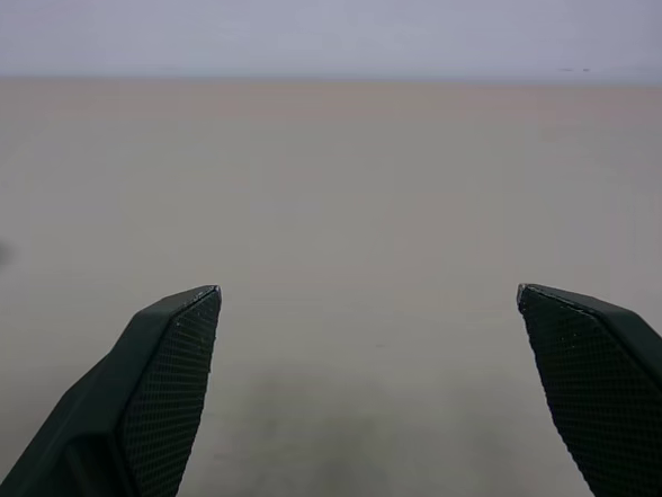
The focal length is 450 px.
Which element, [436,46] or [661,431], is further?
[436,46]

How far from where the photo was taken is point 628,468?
7.0 cm

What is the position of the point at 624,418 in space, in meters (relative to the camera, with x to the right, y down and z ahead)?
(0.046, 0.027, 0.071)

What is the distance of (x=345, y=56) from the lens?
485 mm

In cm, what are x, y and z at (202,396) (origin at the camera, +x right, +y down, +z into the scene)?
(-2.6, 3.0, 8.9)

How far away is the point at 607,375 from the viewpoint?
2.95 inches

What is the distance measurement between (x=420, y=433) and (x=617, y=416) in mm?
64

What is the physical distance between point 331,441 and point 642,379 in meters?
0.086

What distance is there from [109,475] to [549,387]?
8.2cm

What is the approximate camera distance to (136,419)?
61 mm

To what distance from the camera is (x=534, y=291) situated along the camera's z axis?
99 millimetres

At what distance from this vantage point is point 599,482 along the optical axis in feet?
0.249

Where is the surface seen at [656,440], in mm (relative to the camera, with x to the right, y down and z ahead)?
(47, 28, 65)

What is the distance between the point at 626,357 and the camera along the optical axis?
7.1cm

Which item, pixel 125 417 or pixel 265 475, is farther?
pixel 265 475

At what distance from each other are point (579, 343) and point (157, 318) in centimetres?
7.6

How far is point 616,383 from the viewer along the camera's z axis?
73 mm

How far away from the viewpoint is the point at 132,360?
66mm

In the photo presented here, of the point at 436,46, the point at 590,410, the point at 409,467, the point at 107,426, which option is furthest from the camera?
the point at 436,46

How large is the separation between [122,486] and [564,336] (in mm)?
80

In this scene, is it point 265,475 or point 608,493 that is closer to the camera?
point 608,493

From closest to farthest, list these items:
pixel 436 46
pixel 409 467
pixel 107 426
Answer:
pixel 107 426 → pixel 409 467 → pixel 436 46

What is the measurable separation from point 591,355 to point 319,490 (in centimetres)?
8.3
